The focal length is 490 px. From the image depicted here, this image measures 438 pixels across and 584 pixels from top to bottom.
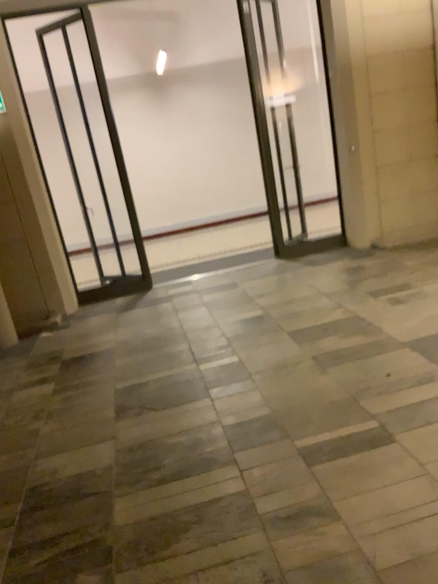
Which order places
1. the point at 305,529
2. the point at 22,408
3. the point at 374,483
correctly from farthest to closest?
the point at 22,408, the point at 374,483, the point at 305,529

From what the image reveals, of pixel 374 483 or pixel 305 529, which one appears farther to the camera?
pixel 374 483

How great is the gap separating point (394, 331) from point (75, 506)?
2.38 metres

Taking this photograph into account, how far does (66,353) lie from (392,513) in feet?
10.1

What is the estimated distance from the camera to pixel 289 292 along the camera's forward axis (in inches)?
187

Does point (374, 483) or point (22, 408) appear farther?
point (22, 408)

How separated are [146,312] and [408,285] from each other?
2487 mm

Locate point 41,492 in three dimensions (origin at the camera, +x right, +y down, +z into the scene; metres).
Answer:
(-0.87, 1.02, 2.42)

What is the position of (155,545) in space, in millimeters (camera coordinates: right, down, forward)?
(-253, 1046, 1971)

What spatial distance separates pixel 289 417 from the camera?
267 centimetres

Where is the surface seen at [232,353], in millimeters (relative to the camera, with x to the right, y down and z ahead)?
(109, 505, 3631)

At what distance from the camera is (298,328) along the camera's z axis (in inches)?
152

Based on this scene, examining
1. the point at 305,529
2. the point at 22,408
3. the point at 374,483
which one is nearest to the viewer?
the point at 305,529

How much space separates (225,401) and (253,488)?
32.4 inches

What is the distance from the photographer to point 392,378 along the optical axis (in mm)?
2867

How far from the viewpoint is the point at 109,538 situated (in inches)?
80.6

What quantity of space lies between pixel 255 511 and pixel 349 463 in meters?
0.50

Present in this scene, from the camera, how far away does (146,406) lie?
3080mm

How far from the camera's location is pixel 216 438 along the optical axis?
2609 mm

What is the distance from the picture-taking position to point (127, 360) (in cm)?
384

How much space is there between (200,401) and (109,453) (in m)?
0.65

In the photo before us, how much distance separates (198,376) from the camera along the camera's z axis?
3.37 m
